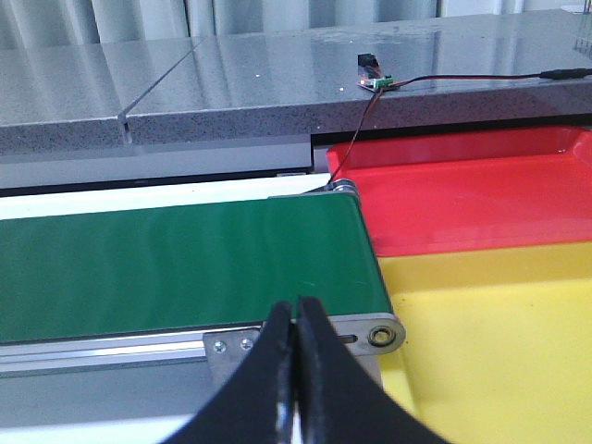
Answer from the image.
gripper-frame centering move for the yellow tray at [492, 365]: right 12.8 centimetres, then down 13.1 centimetres
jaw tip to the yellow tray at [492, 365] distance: 23.8 centimetres
